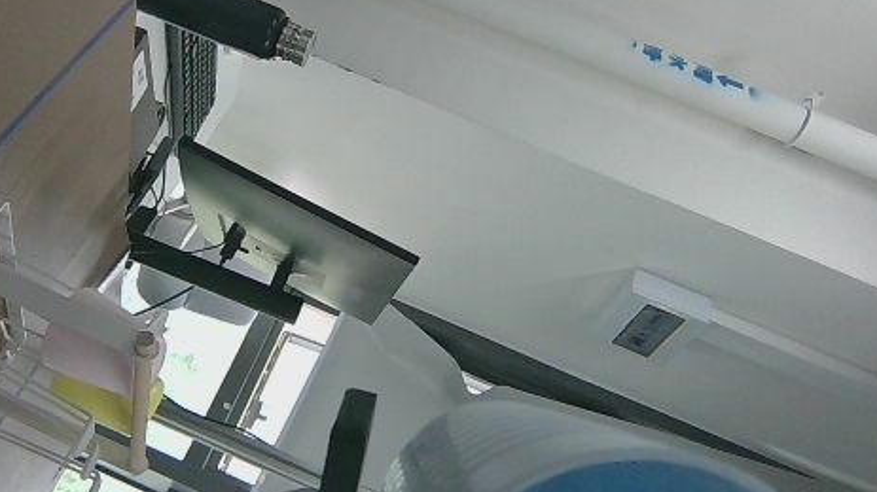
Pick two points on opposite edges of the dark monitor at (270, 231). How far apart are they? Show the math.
Real span ≈ 31.1 cm
Edge pixels: (186, 188), (393, 294)
Apparent span = √((393 − 186)² + (294 − 188)²) = 233 px
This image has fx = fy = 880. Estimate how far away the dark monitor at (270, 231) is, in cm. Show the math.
Depth = focal length × real span ÷ apparent span = 880 × 31.1 ÷ 233 = 117.5 cm
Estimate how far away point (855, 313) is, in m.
2.422
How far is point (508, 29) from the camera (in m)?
2.585
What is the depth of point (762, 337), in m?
2.563
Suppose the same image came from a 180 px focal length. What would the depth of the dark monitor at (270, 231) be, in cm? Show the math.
Depth = focal length × real span ÷ apparent span = 180 × 31.1 ÷ 233 = 24.0 cm
